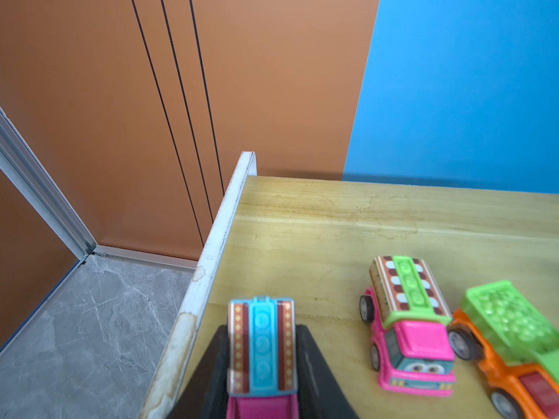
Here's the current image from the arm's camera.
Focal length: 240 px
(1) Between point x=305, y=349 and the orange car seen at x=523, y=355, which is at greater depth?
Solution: the orange car seen at x=523, y=355
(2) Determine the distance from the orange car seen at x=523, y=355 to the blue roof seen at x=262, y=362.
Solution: 4.0 inches
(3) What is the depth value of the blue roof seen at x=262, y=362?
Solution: 3.3 inches
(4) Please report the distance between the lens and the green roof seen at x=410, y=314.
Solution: 4.2 inches
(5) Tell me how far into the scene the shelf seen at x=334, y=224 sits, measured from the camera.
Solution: 7.3 inches
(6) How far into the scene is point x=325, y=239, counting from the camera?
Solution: 6.9 inches
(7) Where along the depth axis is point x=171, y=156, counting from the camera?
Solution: 15.5 inches
